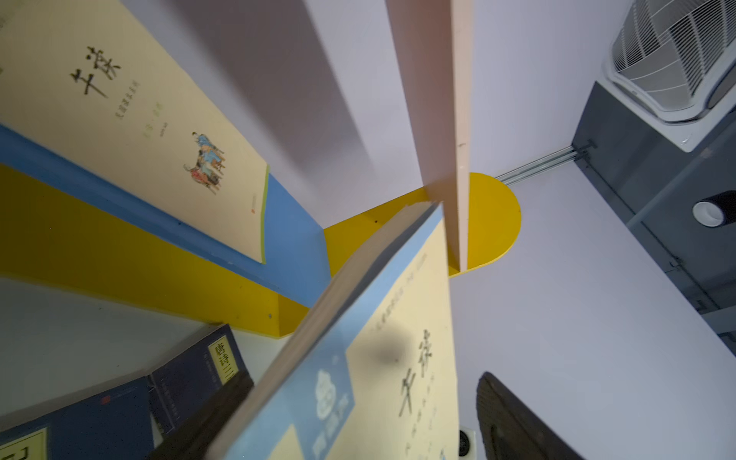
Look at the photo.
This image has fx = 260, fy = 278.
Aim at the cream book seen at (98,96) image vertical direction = Up
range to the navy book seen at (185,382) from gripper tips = 0.355 m
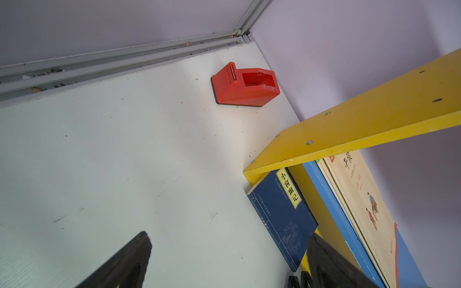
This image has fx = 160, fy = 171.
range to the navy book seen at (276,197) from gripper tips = 0.280 m
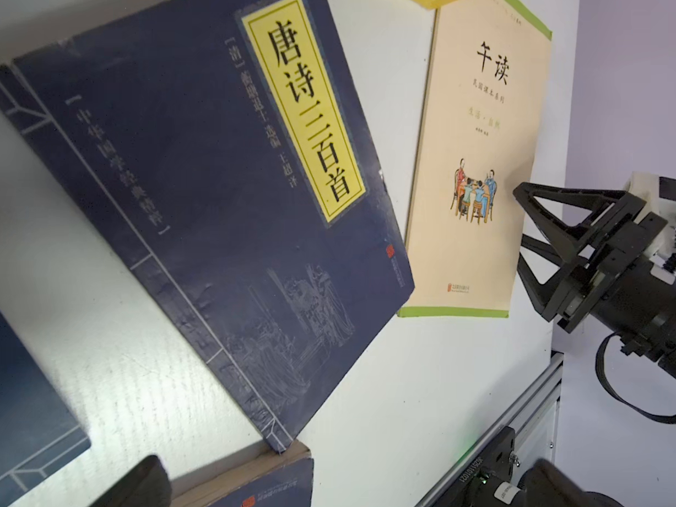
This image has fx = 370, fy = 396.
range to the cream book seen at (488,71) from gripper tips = 0.318 m
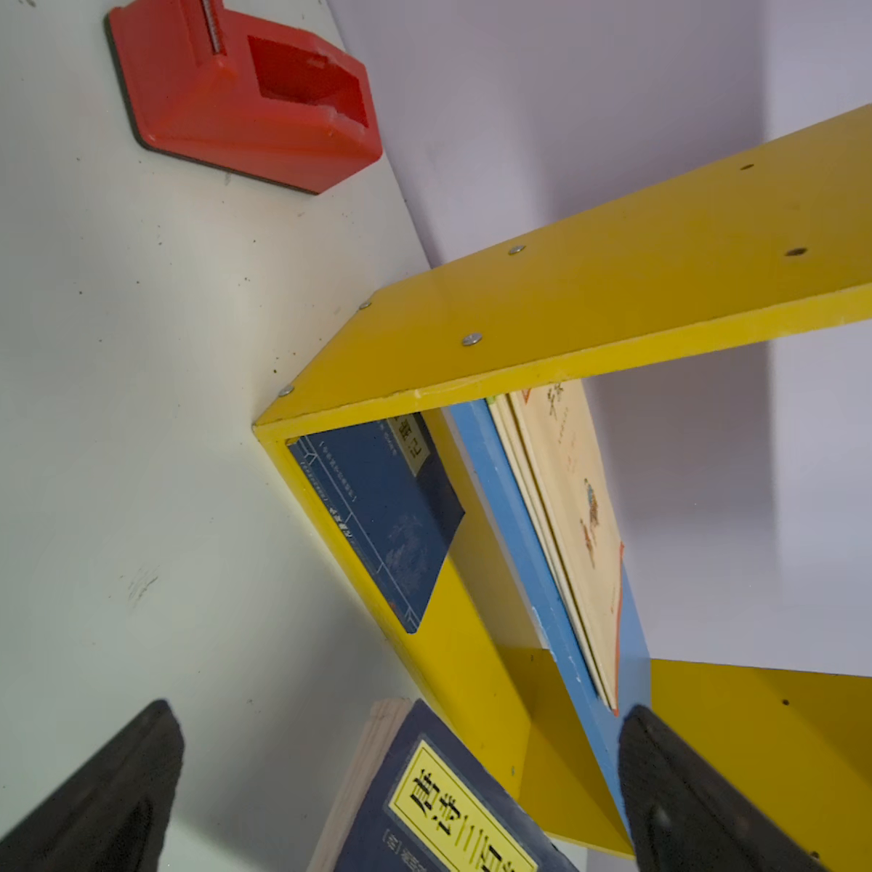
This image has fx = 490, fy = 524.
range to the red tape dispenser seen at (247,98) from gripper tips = 0.275 m
